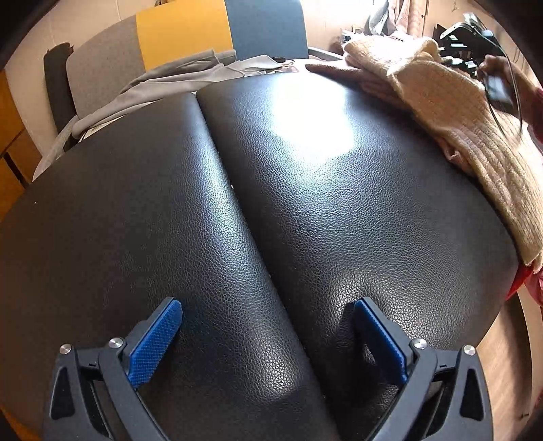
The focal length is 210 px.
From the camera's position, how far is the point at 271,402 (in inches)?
3.54

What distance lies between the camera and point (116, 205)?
171mm

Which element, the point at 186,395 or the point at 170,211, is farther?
the point at 170,211

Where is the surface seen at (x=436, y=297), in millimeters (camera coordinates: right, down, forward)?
(128, 47, 115)

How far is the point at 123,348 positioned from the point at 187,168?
0.570 ft

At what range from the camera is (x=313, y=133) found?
0.215m

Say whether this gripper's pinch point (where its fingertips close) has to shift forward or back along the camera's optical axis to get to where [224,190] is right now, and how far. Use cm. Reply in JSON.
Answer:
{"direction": "forward", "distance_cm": 4.6}

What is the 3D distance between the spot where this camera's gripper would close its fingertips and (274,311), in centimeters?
1.5

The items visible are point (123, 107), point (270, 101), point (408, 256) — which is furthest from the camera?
point (123, 107)

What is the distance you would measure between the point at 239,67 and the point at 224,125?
59.2 cm

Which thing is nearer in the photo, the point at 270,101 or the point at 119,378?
the point at 119,378

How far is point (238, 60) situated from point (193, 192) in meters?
0.865

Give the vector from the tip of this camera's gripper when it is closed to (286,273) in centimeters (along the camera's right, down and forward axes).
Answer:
(1.2, -1.0, 0.3)

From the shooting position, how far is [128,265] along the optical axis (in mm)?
138

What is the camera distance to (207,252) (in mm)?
142

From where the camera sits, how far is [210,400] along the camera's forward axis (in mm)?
90

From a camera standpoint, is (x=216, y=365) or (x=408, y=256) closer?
(x=216, y=365)

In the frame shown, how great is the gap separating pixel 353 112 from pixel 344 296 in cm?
26.9

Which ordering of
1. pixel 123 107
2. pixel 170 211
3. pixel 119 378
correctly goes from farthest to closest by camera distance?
1. pixel 123 107
2. pixel 170 211
3. pixel 119 378

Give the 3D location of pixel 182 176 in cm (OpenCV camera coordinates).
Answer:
(-8.3, -5.8, 18.5)

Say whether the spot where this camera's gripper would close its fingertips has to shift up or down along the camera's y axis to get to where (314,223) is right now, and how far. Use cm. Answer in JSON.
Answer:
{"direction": "up", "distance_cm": 4.4}

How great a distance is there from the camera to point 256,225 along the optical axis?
155 mm

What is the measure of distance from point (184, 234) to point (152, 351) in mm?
93

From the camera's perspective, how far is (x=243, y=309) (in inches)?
4.74

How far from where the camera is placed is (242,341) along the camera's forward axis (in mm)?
110

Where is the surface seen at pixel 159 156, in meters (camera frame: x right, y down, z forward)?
(-0.127, -0.093, 0.208)

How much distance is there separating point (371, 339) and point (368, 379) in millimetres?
33
